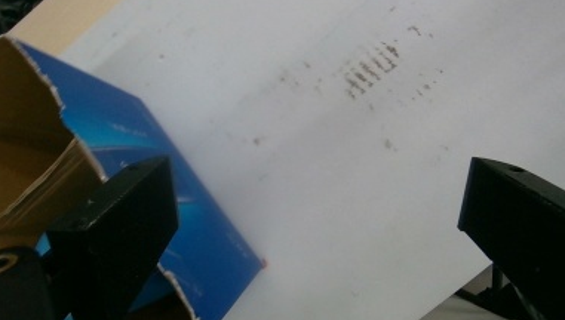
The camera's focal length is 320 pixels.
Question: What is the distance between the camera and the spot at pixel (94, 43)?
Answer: approx. 396 mm

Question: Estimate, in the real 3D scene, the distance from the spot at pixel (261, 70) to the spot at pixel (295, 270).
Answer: approx. 226 mm

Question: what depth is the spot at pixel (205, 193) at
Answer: approx. 356 mm

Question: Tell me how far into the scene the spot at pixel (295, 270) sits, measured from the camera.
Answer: approx. 350 mm

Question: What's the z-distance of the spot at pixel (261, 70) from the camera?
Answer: approx. 367 mm

